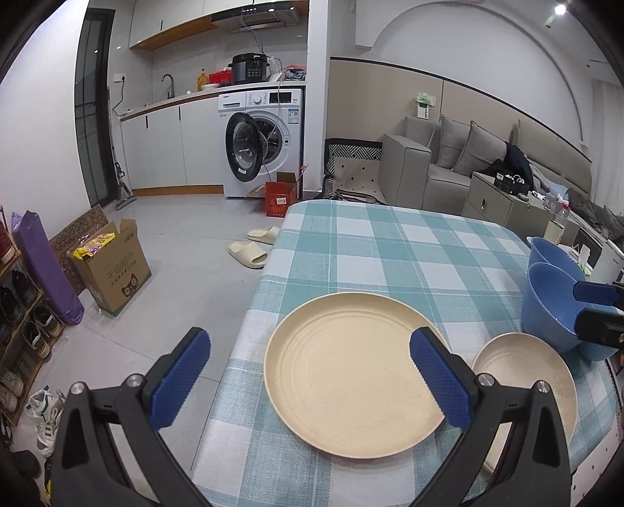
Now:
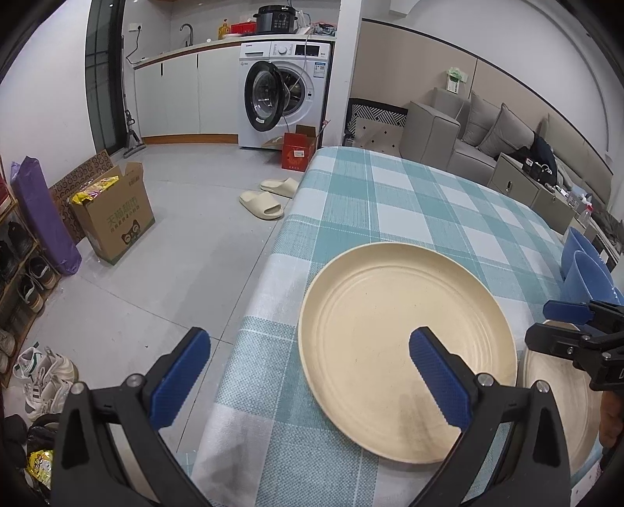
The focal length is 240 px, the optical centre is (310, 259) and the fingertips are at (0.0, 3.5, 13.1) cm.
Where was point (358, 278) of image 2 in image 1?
[314, 324]
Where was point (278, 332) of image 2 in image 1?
[254, 368]
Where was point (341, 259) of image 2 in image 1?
[297, 312]
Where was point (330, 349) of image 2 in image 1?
[290, 378]
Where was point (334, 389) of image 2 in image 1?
[293, 407]
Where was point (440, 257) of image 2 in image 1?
[385, 299]
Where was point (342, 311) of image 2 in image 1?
[300, 350]
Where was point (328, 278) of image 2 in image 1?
[287, 327]
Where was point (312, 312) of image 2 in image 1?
[276, 353]
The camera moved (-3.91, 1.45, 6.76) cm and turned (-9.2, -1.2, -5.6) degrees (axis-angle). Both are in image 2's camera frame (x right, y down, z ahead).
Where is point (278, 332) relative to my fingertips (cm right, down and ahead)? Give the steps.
Match in image 1: (254, 368)
Lens distortion: too large to triangulate
Estimated depth ≈ 17.8 cm
Right of the camera ≈ -2.4 cm
Down from the camera ≈ 5.7 cm
Offset = (right, down, depth) - fingertips = (-2.4, 5.7, 17.8) - (0.0, 3.5, 13.1) = (-2.4, 2.2, 4.7) cm
Between the fingers? no
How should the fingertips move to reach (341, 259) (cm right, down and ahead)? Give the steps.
Match in image 1: (297, 312)
Lens distortion: small
With the camera's turn undone = (297, 312) rotated by (9.2, 1.2, 5.6) degrees = (299, 271)
Parallax in x = 299 - 341 = -42 px
Pixels from centre = 299 - 310 = -11 px
Depth = (focal length · move right - pixels from centre · move ahead) / parallax = (240 · (-3.91) - (-11) · 6.76) / (-42) = (-938.4 - (-74.36)) / (-42) = -864.04 / (-42) = 20.6 cm
Right of the camera = (x - centre x) · depth / focal length = (341 - 310) · 20.6 / 240 = 2.7 cm
Down from the camera = (y - centre y) · depth / focal length = (259 - 259) · 20.6 / 240 = 0.0 cm
Offset = (right, down, depth) - fingertips = (2.7, 0.0, 20.6) - (0.0, 3.5, 13.1) = (2.7, -3.5, 7.5) cm
Between the fingers? no
